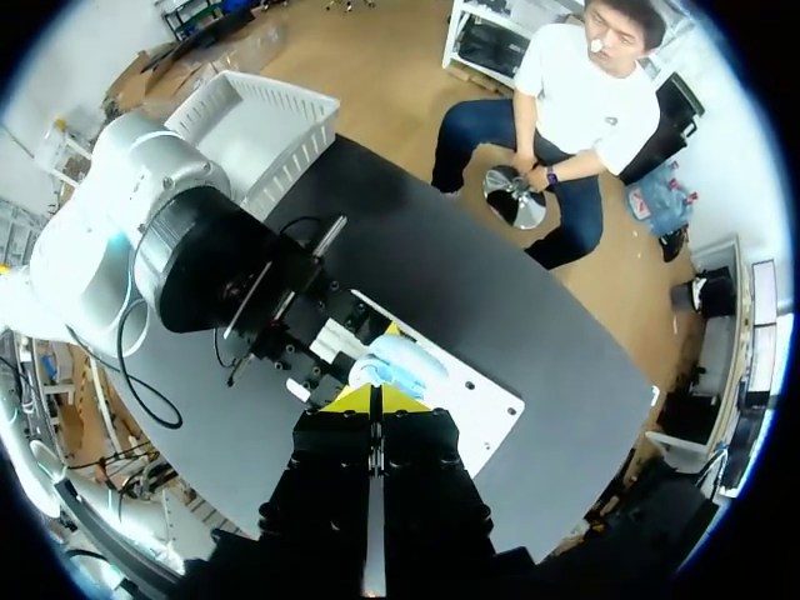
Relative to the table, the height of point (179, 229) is 0.268 m.
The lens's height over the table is 0.343 m.
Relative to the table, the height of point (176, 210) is 0.268 m.
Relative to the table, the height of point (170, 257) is 0.269 m.
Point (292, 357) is 0.186 m above the table.
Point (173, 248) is 0.269 m above the table.
